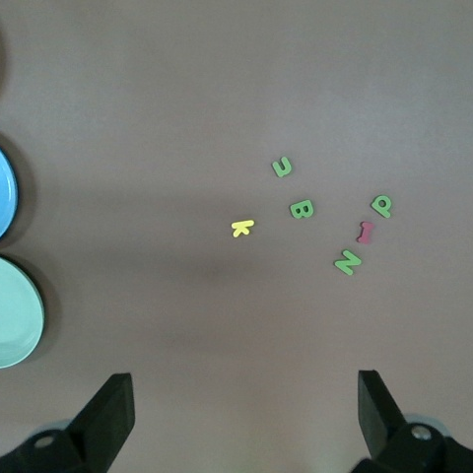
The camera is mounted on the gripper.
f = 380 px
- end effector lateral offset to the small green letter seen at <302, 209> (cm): 6 to the right
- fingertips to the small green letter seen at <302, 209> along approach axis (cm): 41
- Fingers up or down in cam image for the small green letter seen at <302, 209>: up
